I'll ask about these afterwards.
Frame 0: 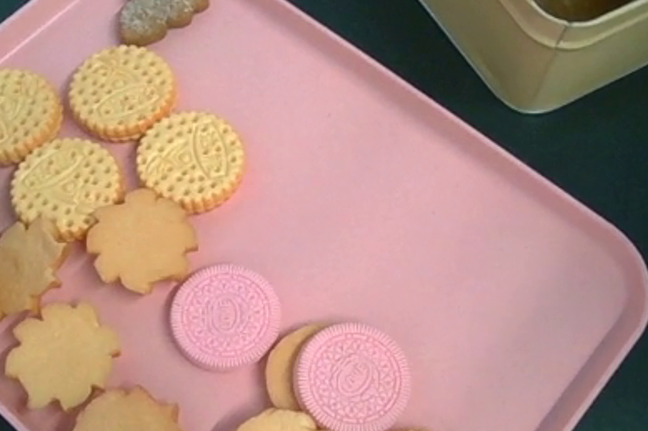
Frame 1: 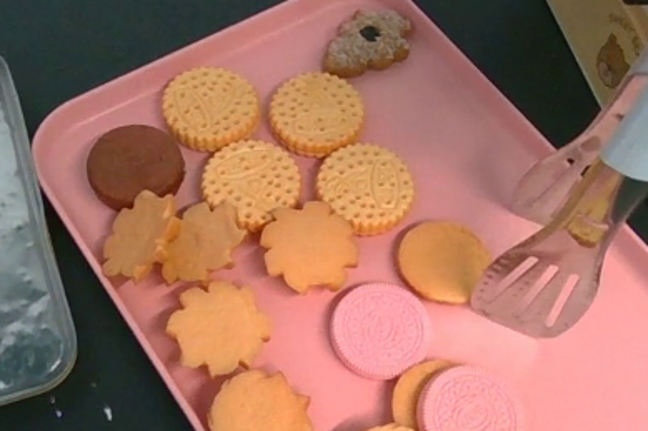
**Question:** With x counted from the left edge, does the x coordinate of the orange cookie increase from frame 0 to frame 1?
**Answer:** Yes.

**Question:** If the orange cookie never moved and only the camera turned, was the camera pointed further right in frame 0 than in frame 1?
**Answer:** Yes.

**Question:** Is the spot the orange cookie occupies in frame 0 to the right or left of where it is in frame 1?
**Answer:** Left.

